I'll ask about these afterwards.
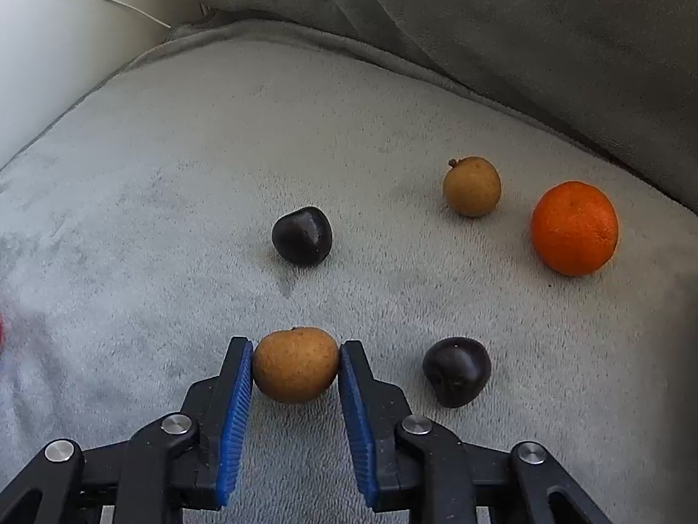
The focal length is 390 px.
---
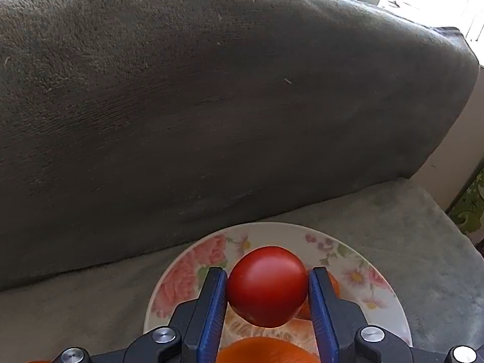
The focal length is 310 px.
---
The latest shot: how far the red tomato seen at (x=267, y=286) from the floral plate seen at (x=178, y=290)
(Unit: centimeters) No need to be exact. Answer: roughly 10 centimeters
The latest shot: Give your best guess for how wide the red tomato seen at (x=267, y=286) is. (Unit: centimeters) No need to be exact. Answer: About 3 centimeters, judging by the image.
